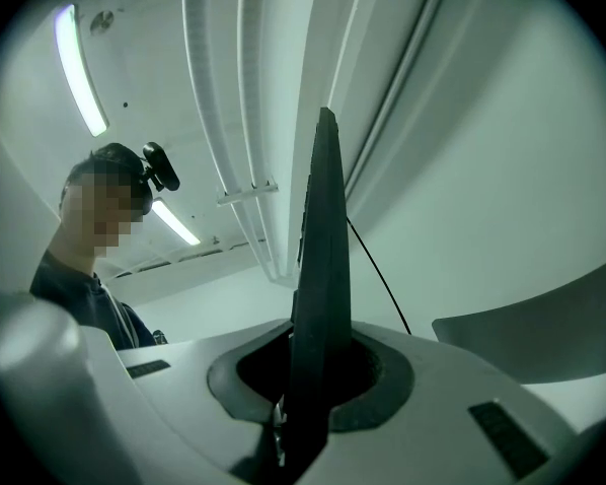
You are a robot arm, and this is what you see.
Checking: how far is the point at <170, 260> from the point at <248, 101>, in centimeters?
289.8 cm
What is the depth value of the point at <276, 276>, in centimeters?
253.8 cm
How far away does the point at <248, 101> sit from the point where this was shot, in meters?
0.506 m
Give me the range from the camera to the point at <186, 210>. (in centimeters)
194.3 cm
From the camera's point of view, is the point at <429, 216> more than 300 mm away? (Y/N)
Y
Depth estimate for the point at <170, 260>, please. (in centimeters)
226.0 cm
